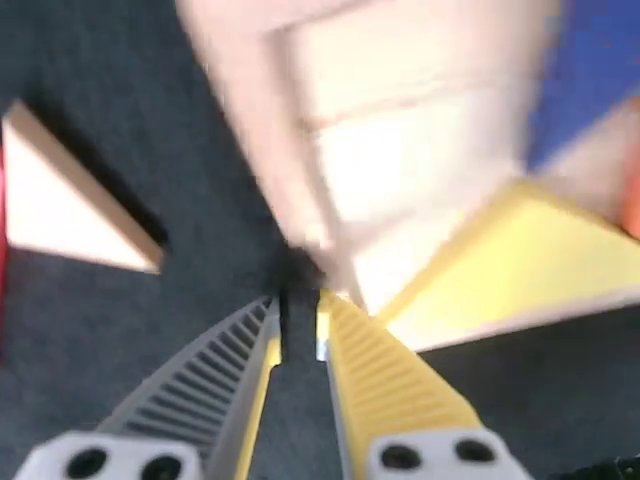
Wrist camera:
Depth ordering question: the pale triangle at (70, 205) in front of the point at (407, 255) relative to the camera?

Yes.

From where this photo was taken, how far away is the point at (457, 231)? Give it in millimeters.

Roughly 120mm.

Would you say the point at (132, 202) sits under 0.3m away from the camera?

Yes.

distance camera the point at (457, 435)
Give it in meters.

Roughly 0.074m.

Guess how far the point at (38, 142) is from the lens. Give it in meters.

Roughly 0.090m.

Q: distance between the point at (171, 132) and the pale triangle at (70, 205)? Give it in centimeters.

Roughly 2.8cm.

